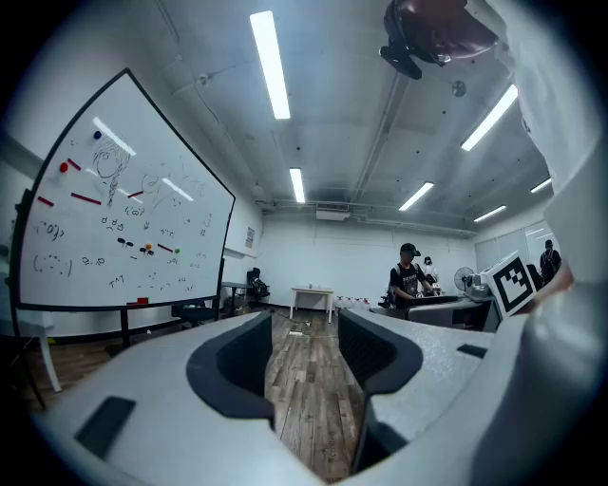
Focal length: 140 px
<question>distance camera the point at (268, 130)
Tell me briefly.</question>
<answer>Maybe 2.13 m.</answer>
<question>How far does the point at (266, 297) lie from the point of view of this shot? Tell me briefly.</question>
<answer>Approximately 4.24 m.</answer>
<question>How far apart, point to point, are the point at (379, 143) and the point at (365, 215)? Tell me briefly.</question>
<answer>2.19 m or so.</answer>
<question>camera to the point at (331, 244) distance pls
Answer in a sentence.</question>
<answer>It's roughly 4.58 m from the lens.</answer>
